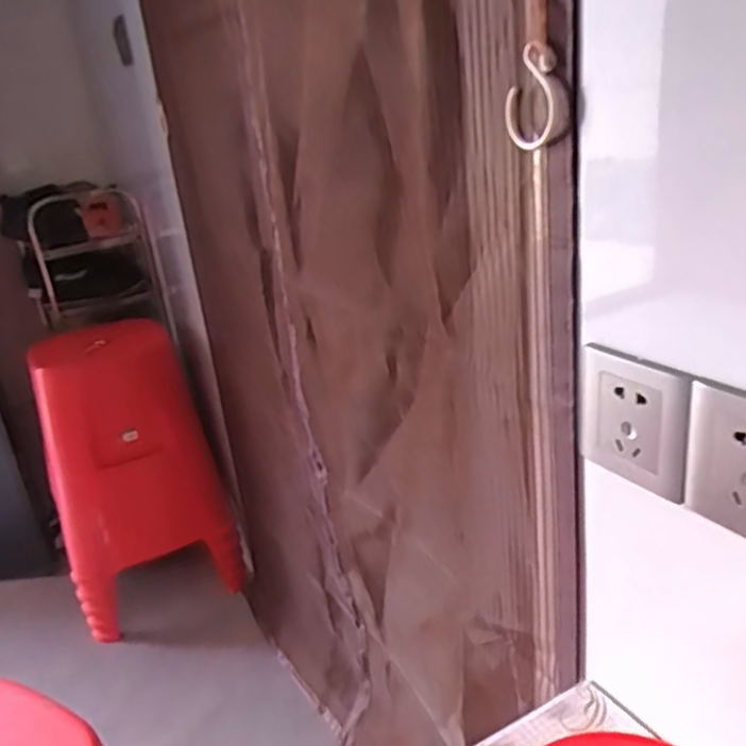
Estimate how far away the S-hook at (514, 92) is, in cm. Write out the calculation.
Opposite edges: (530, 41), (530, 151)
Physical span: about 7.1 cm
Apparent span = 151 - 41 = 110 px
Focal length: about 700 px
Distance = focal length * physical span / apparent span = 700 * 7.1 / 110 = 45.2 cm
